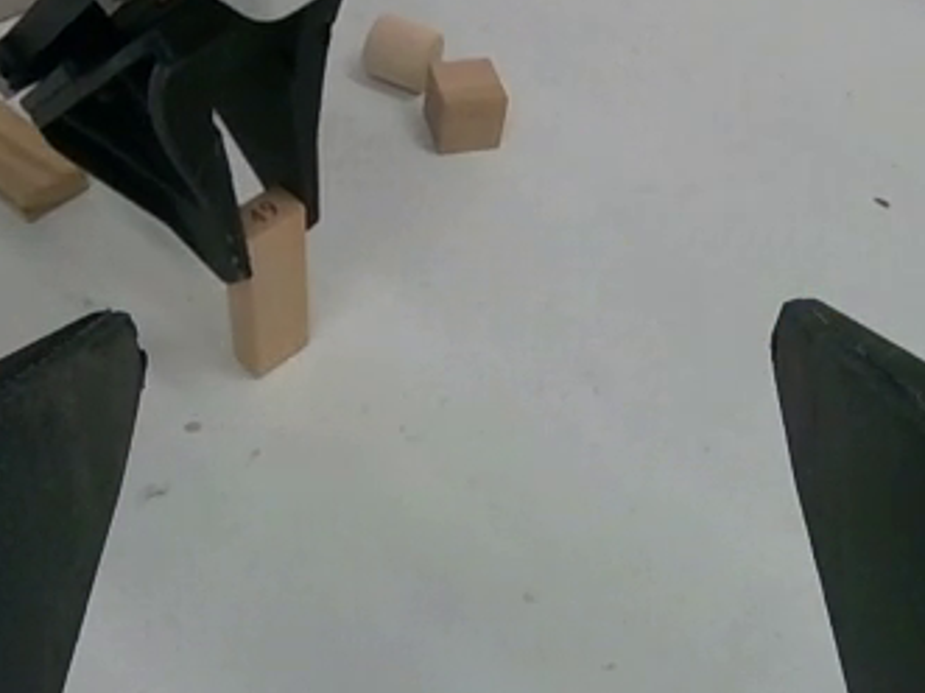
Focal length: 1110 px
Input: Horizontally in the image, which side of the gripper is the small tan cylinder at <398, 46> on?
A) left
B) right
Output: A
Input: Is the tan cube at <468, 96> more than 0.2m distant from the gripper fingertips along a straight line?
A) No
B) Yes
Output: B
